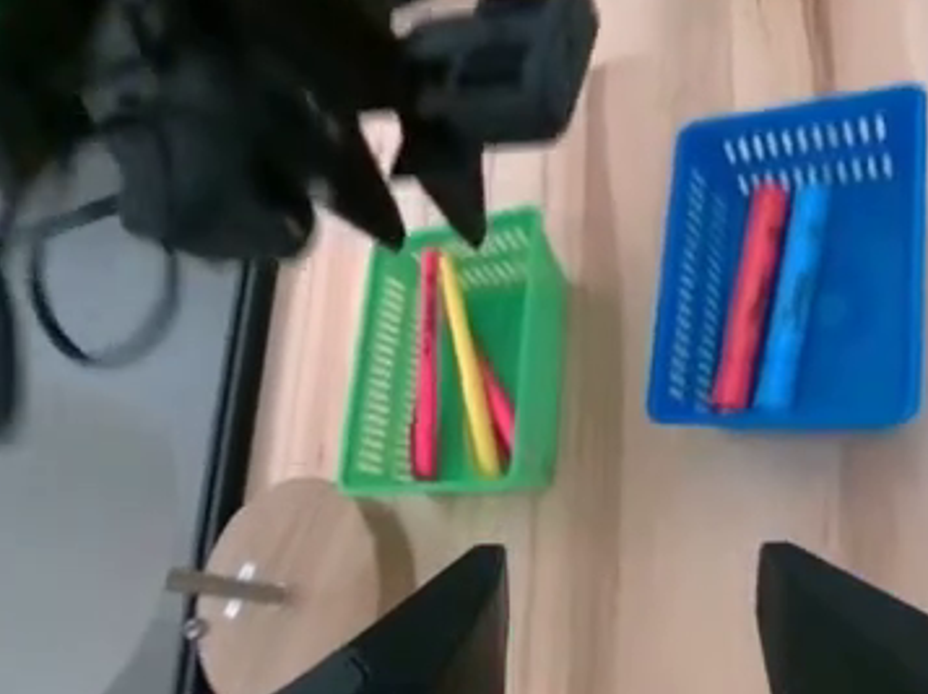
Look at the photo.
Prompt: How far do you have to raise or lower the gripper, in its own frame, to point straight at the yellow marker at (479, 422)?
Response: 9.3 cm down

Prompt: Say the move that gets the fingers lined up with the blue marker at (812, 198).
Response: 11.1 cm to the right and 2.7 cm up

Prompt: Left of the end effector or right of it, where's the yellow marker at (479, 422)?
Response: left

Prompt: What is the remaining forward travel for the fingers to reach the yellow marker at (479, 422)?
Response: about 34.7 cm

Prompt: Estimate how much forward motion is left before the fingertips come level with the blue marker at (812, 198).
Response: about 33.2 cm

